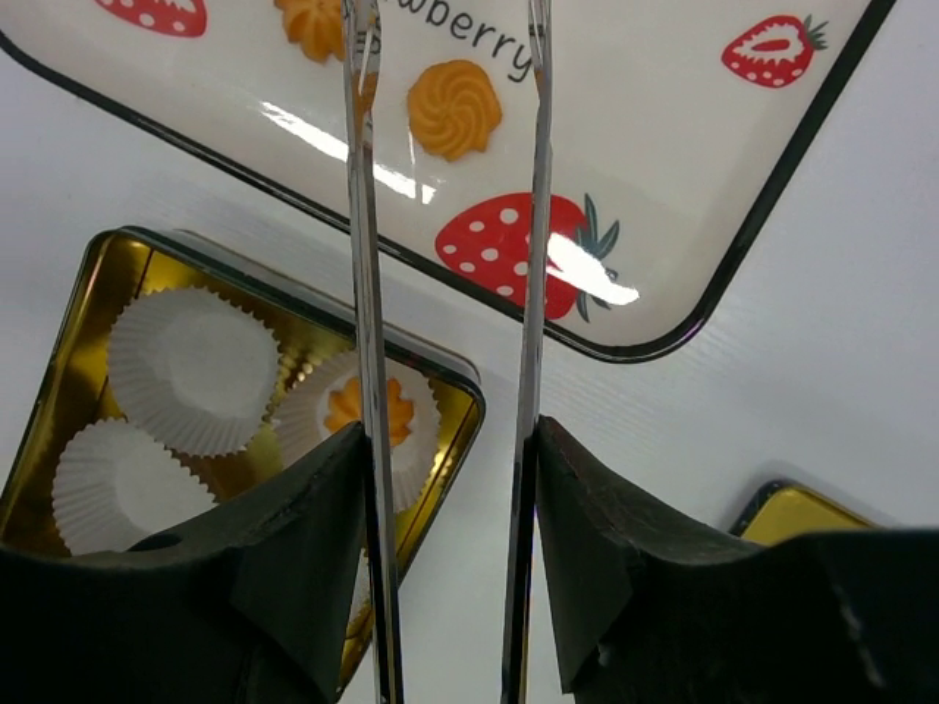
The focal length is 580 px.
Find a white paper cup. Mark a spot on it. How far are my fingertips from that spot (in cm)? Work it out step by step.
Where the fingertips would meet: at (451, 431), depth ~ 14.9 cm
White paper cup: at (191, 360), depth ~ 27.1 cm
Ahead = object depth - fingertip depth = 27.1 - 14.9 = 12.2 cm
Right of the fingertips ~ -12.6 cm
Down from the fingertips ~ -1.7 cm
Straight-line distance = sqrt(ahead**2 + right**2 + down**2) = sqrt(12.2**2 + (-12.6)**2 + (-1.7)**2) = 17.6 cm
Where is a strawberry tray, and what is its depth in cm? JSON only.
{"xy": [693, 106], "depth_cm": 25.8}
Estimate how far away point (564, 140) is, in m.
0.26
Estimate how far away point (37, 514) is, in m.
0.26
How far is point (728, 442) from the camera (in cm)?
29.2
